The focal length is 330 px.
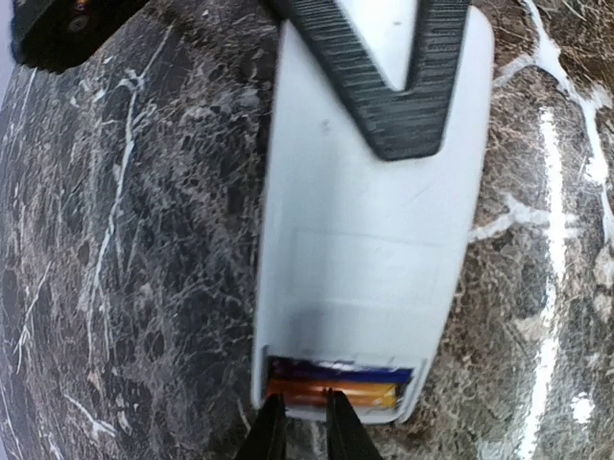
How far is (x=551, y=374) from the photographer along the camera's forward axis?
3.41 inches

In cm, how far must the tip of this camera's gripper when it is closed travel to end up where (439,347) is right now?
5.1

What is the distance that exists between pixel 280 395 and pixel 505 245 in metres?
0.088

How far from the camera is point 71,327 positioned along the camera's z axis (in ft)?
0.619

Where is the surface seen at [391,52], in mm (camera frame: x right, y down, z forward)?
(21, -40, 65)

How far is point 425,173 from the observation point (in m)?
0.072

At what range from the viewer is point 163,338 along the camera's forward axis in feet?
0.498

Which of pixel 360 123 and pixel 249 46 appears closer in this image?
pixel 360 123

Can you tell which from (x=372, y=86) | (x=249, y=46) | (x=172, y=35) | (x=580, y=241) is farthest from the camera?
(x=172, y=35)

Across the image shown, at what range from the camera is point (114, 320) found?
6.62 inches

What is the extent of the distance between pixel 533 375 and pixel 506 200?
6.4cm

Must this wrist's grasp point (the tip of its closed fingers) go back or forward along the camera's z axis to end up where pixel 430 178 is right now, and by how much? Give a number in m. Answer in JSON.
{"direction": "back", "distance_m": 0.020}

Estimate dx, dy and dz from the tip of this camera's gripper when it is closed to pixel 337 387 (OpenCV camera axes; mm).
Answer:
(9, -6, 0)

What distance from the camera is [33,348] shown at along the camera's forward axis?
21.8 centimetres

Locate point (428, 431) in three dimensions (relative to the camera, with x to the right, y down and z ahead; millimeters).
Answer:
(49, 76, 102)

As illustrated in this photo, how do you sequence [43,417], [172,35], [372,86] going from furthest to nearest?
[43,417], [172,35], [372,86]

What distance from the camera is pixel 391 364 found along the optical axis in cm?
8.7

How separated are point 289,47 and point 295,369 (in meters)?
0.086

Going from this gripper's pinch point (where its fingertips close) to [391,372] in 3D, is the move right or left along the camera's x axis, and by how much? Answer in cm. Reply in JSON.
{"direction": "right", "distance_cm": 2.5}

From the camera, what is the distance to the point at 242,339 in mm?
134

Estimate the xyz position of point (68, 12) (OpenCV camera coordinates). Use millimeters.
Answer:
(-69, -65, 66)

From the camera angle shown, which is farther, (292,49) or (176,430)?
(176,430)

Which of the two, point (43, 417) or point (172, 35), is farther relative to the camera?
point (43, 417)

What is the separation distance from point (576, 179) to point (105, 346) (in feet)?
0.826

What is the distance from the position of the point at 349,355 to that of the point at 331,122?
0.061m

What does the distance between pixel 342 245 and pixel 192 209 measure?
9.4cm

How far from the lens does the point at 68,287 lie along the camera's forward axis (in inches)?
7.52
